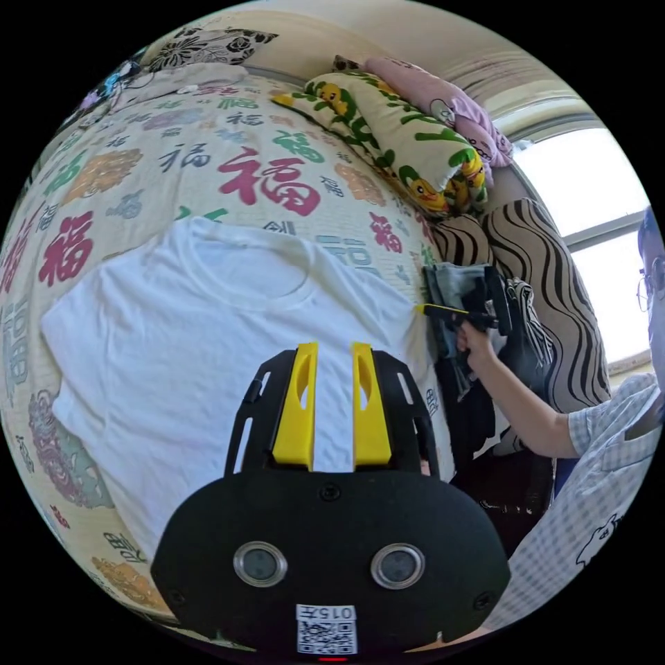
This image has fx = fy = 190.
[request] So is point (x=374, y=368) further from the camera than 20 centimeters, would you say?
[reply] no
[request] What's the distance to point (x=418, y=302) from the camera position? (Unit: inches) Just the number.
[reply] 16.6
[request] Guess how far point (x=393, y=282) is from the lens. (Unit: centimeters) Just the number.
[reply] 37.9
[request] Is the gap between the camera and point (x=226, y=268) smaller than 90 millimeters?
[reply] no
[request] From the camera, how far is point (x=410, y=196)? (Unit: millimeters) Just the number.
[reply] 533
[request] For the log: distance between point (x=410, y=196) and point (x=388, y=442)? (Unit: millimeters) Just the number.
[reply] 748
